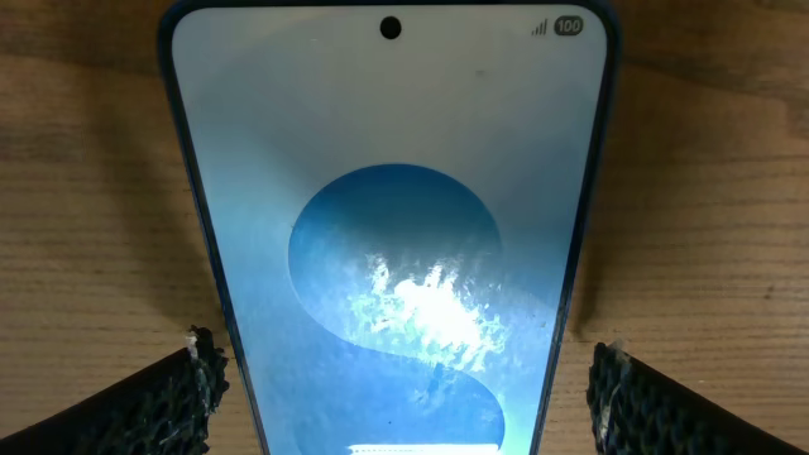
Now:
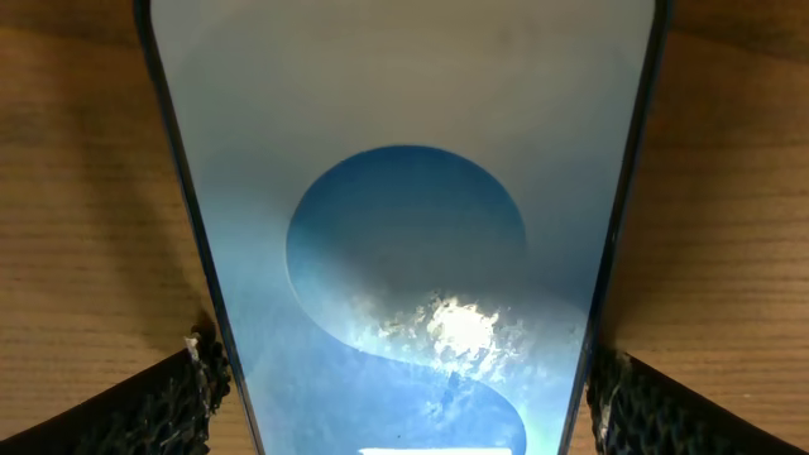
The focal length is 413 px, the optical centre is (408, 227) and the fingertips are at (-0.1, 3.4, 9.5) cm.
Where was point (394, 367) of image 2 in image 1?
[385, 359]
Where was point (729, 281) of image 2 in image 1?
[680, 278]
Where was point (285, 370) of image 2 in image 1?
[285, 362]
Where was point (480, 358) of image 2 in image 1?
[462, 350]
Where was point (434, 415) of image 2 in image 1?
[421, 402]
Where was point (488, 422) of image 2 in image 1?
[470, 408]
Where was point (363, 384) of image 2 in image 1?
[356, 375]
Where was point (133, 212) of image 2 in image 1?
[148, 221]
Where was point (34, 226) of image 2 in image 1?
[56, 234]
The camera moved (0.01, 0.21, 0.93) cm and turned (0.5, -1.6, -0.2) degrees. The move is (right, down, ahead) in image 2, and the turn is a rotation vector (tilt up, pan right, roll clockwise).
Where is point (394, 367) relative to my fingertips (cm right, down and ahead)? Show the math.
Match in image 1: (385, 359)
Lens distortion: small
Corrected for the turn = (385, 359) rotated by (-0.5, 1.6, 0.2) degrees = (396, 363)
Parallax in y = 363 − 367 = -4 px, too small to triangulate
Depth by eye ≈ 8.4 cm
Right of the camera = (x − centre x) × depth / focal length = (394 − 408) × 8.4 / 413 = -0.3 cm
Down from the camera = (y − centre y) × depth / focal length = (367 − 227) × 8.4 / 413 = 2.8 cm
From the fingertips = (right, down, depth) − fingertips = (-0.3, 2.8, 8.4) − (-0.1, 3.4, 9.5) = (-0.2, -0.6, -1.1) cm
Would the fingertips close on that exact spot? yes
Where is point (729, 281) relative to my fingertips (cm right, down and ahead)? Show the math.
Match in image 1: (680, 278)
Lens distortion: small
Corrected for the turn = (680, 278) rotated by (-0.5, 1.6, 0.2) degrees = (697, 284)
Parallax in x = 697 − 729 = -32 px
Pixels from centre = 697 − 408 = 289 px
Depth = (focal length × move right − pixels from centre × move ahead) / parallax = (413 × 0.01 − 289 × 0.93) / (-32) = (4.13 − 268.77) / (-32) = -264.64 / (-32) = 8.3 cm
Right of the camera ≈ 6.6 cm
Down from the camera ≈ 1.1 cm
From the fingertips = (right, down, depth) − fingertips = (6.6, 1.1, 8.3) − (-0.1, 3.4, 9.5) = (6.7, -2.3, -1.2) cm
Would the fingertips close on that exact spot? no
